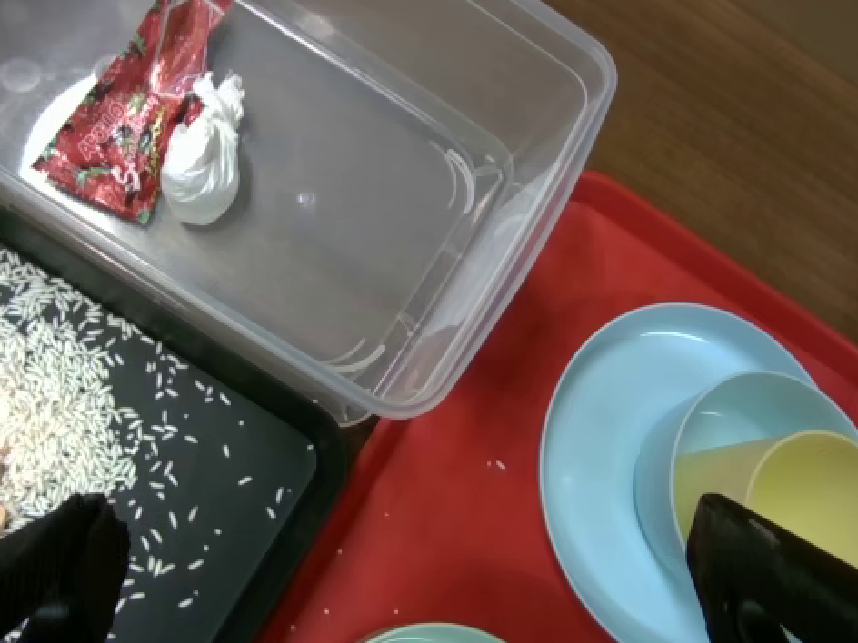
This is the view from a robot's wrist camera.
Input: Is the light blue plate @ (675, 346) leftward or rightward of the gripper?
1) right
2) left
Output: 1)
Input: what's the forward distance to the light blue plate @ (675, 346) from the fingertips along the gripper's axis
1) 376 millimetres
2) 633 millimetres
3) 1068 millimetres
4) 223 millimetres
Output: 4)
